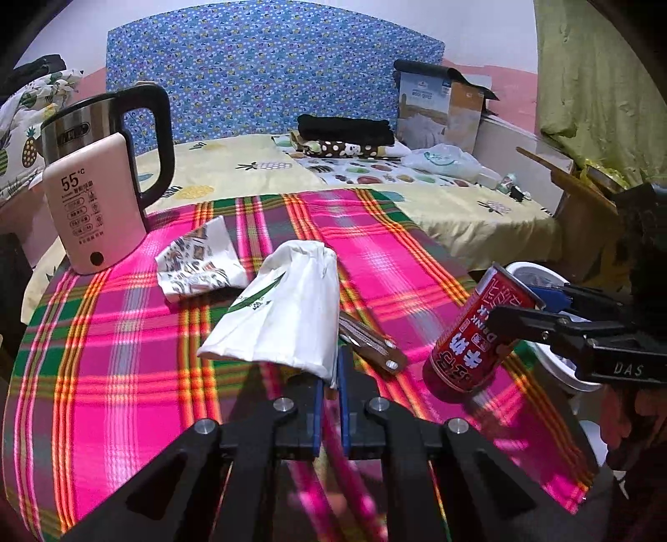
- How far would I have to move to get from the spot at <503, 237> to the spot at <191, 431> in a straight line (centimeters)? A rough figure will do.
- ~91 cm
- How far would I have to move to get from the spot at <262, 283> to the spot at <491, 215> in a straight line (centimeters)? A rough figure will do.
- ~84 cm
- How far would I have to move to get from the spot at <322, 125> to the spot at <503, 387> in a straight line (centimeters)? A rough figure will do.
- ~111 cm
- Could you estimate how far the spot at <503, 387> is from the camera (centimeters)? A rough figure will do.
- ~18 cm
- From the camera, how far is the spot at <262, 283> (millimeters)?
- ~133 mm
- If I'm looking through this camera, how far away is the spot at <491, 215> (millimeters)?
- ~702 mm
